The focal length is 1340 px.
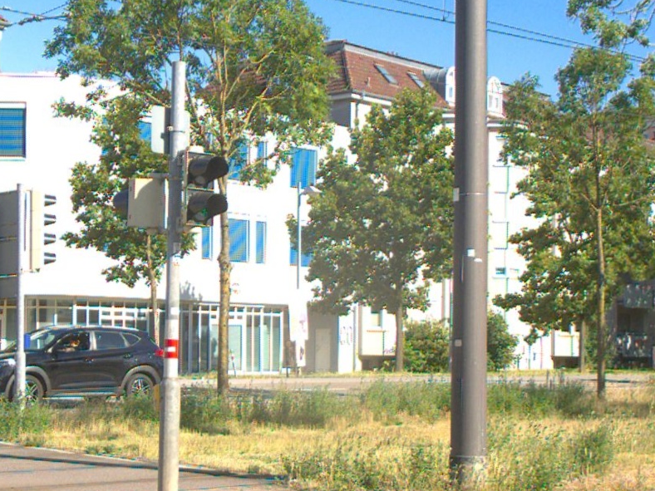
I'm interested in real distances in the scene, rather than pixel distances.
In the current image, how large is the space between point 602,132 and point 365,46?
41.1 metres

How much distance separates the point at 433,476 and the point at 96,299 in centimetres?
3990

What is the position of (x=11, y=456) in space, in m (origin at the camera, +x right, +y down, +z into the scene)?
(-3.76, 2.40, 15.61)

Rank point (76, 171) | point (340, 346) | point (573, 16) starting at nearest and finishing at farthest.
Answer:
point (573, 16), point (76, 171), point (340, 346)

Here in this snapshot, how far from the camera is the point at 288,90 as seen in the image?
2537 centimetres

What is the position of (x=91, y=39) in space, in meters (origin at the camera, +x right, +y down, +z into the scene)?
(-3.77, -3.15, 21.34)

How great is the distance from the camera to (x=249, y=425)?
2051 centimetres

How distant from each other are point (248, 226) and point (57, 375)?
31746 millimetres

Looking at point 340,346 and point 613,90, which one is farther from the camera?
point 340,346

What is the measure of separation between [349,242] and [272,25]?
24794mm

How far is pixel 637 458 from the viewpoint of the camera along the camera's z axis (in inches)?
593

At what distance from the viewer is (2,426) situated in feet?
60.7

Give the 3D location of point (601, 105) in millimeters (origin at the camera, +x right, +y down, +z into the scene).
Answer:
(6050, -2972, 31163)

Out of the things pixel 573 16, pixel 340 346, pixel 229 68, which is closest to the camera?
pixel 573 16

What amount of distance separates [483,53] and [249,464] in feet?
15.9

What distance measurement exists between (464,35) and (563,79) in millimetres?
19281

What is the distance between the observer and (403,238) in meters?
48.3

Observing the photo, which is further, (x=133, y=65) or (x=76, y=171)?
(x=76, y=171)

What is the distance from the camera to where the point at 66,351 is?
26.3 m

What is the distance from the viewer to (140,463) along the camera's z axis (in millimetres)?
15173

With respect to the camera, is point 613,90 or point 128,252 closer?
point 613,90

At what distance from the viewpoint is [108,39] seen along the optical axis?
21.3 m

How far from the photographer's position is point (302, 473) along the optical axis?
13178mm
